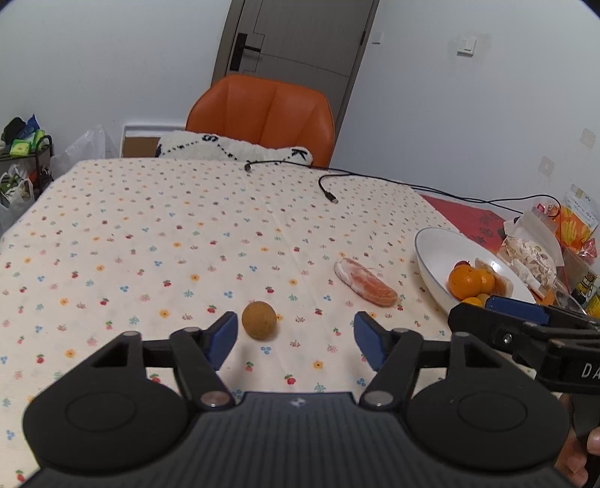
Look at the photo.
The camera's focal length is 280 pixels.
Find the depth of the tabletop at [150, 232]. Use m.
0.258 m
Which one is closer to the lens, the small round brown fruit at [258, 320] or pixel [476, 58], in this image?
the small round brown fruit at [258, 320]
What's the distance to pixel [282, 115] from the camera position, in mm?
835 mm
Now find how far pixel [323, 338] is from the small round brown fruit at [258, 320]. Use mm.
56 mm
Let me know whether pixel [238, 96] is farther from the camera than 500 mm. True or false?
true
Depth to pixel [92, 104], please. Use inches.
43.2 in
